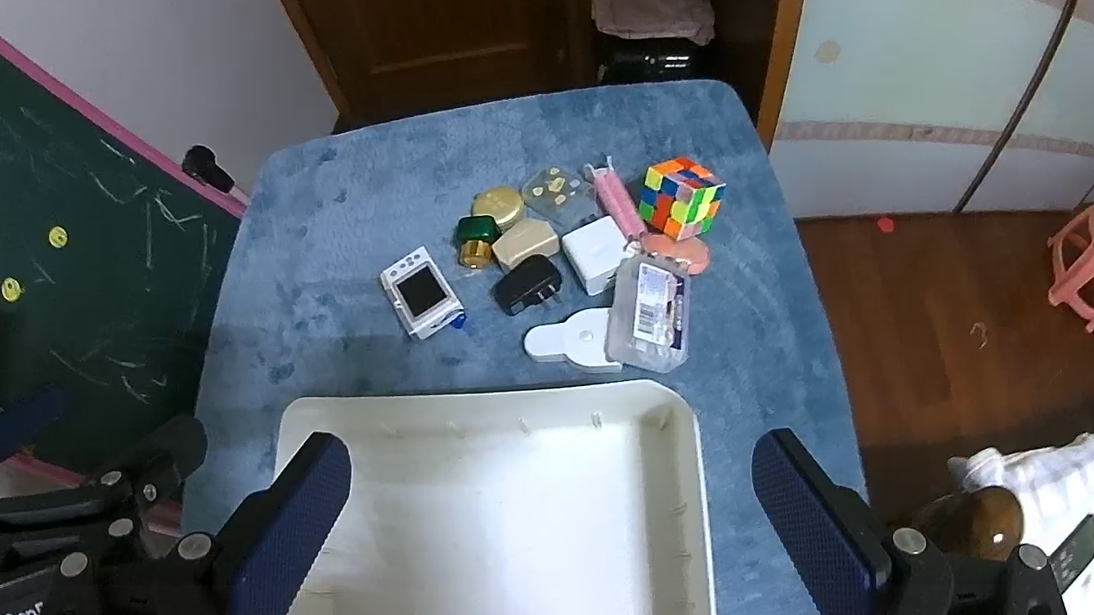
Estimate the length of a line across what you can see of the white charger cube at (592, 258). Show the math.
Physical span ≈ 5.4 cm
Edge pixels: (574, 268), (626, 241)
Apparent span = √((626 - 574)² + (268 - 241)²) = 59 px
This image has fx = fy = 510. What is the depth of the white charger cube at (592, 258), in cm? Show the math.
Distance from the camera = focal length × physical span / apparent span = 510 × 5.4 / 59 = 46.7 cm
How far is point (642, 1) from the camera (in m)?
1.029
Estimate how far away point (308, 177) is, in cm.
60.8
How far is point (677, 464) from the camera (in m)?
0.372
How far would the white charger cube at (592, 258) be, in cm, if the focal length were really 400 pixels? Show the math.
Distance from the camera = focal length × physical span / apparent span = 400 × 5.4 / 59 = 36.6 cm
